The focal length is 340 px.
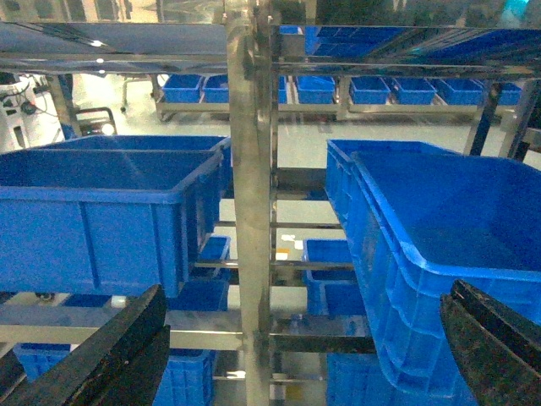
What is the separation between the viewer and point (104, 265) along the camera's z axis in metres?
0.501

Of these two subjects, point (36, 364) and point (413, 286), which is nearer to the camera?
point (413, 286)

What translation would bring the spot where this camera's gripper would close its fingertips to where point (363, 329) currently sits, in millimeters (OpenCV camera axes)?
(110, 143, 375)

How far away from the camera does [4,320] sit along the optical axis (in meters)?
0.484

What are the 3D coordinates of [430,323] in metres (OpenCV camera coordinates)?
(0.147, 0.109, 0.330)

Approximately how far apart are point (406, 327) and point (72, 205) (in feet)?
1.468

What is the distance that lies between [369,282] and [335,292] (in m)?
0.575

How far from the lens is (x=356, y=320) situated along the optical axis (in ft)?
1.612

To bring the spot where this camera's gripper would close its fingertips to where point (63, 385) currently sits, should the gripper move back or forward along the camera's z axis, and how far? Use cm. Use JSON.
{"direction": "back", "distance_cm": 3.7}

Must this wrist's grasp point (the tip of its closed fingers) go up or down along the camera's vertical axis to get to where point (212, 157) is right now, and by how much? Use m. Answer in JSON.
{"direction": "up", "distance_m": 0.137}

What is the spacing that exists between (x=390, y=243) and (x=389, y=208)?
65 mm

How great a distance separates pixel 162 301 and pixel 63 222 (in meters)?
0.462

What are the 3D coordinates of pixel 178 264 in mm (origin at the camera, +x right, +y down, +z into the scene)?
(-151, 80, 514)

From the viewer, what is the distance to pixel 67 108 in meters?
1.052

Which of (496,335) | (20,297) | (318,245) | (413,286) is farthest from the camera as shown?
(318,245)

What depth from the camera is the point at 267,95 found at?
12.20 inches

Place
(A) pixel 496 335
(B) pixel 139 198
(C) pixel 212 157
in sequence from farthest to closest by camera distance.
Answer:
(C) pixel 212 157, (B) pixel 139 198, (A) pixel 496 335

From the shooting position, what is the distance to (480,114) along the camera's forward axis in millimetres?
1029

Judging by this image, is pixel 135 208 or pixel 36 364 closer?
pixel 135 208

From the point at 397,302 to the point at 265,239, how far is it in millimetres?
158

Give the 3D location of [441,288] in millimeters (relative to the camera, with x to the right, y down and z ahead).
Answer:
(146, 69, 306)

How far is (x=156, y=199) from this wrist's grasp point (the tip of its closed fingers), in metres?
0.392

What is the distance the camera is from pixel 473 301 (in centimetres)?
8.7

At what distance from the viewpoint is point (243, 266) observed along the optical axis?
40.4 cm

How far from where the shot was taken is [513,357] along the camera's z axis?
75 millimetres

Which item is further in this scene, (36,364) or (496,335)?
(36,364)

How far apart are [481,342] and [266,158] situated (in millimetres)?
276
